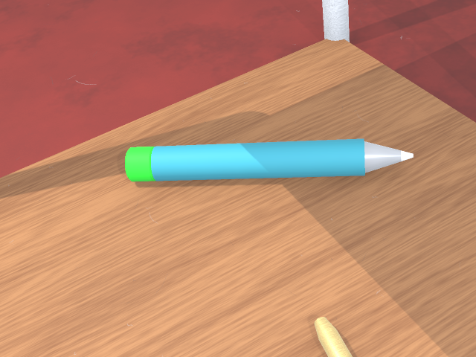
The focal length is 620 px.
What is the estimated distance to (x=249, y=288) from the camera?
26.1 cm

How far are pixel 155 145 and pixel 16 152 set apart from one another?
0.091 m

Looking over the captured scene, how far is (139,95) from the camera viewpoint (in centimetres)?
39.8

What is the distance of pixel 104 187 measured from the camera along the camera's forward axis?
324 millimetres

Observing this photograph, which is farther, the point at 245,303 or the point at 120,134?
the point at 120,134

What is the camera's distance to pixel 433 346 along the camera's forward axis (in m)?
0.228

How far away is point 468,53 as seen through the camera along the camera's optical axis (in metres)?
0.378

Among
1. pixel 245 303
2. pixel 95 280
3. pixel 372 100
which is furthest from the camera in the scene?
pixel 372 100

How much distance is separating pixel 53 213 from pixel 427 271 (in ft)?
0.601

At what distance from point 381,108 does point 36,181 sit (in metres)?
0.193

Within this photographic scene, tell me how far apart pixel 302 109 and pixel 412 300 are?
0.459 feet

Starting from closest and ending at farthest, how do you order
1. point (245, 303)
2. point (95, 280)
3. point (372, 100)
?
point (245, 303), point (95, 280), point (372, 100)

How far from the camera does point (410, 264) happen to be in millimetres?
258

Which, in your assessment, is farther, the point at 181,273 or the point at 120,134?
the point at 120,134

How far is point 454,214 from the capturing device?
274 millimetres

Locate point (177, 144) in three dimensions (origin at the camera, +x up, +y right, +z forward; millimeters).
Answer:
(19, -34, 342)

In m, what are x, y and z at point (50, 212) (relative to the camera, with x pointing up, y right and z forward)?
(-0.017, -0.096, 0.316)

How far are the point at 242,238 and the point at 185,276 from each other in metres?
0.032

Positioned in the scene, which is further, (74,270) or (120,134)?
(120,134)

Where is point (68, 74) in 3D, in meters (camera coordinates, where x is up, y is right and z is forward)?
(0.073, -0.119, 0.432)

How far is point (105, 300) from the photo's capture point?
26.8 centimetres

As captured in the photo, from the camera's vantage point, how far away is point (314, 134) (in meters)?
0.330

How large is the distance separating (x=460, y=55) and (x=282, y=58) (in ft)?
0.356
